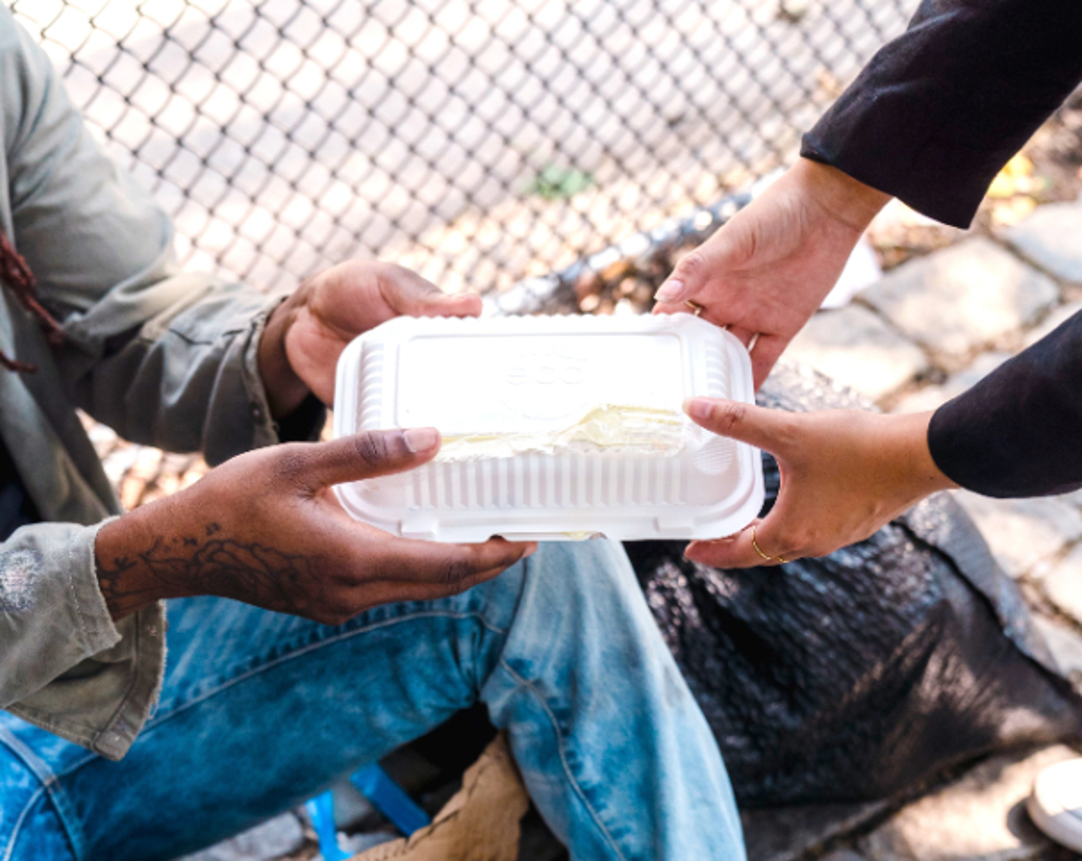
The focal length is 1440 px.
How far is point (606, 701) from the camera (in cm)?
78.8
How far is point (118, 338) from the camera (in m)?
0.883
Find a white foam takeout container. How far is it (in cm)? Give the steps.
Location: (552, 429)
Endpoints: (334, 415), (756, 451)
Apparent size = √((756 − 334)² + (451 − 415)²) = 424 px
Physical size ≈ 22.0 cm
Distance = focal length × physical size ÷ apparent size = 1440 × 22.0 ÷ 424 = 74.7 cm
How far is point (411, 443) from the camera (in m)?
0.684
